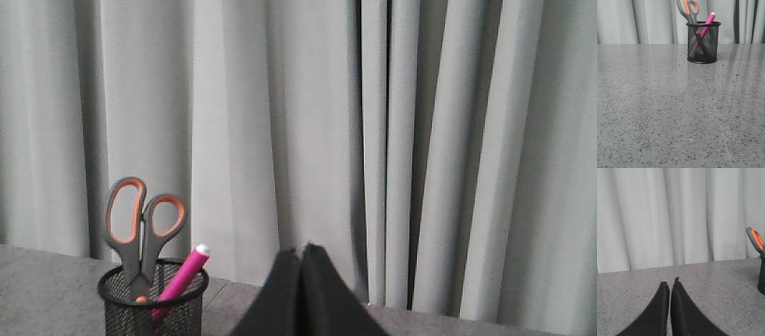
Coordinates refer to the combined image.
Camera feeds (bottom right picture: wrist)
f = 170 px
Say how far point (622,305) is from point (639,232). Use m. Number only.
0.255
is point (675,194) nearer to camera compared to point (733,322)
No
What's the distance from my viewpoint to point (600,266)? Use m. Number only.
0.575
Find the distance between point (733,322) and point (603,211). Use m. Number only.
0.458
At what distance from the camera does point (603,211) appear? Use m. Number only.
0.510
Please tell me the depth of point (715,245) as seen from the camera. Use m. Number only.
0.656
what's the gap in depth from point (622,305) to point (639,232)
Use m. Number only.
0.157
How long would a straight line from point (600,266) to point (715,245) be? Use m. Number only.
0.416
